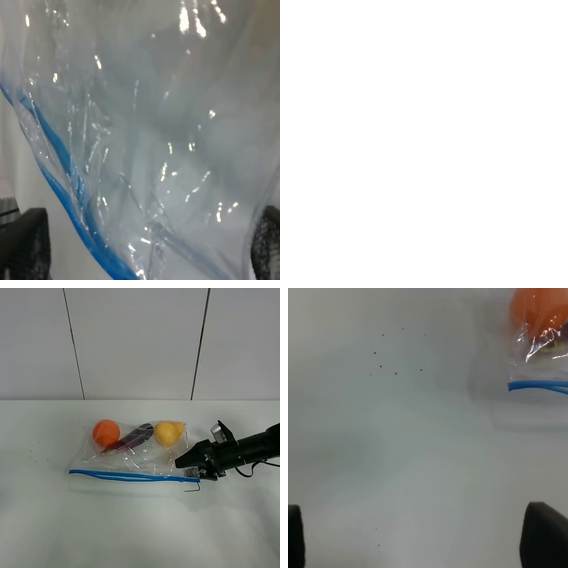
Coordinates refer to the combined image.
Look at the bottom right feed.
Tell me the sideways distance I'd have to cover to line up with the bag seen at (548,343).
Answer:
21 centimeters to the right
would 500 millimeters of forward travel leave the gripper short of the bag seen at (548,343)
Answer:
nope
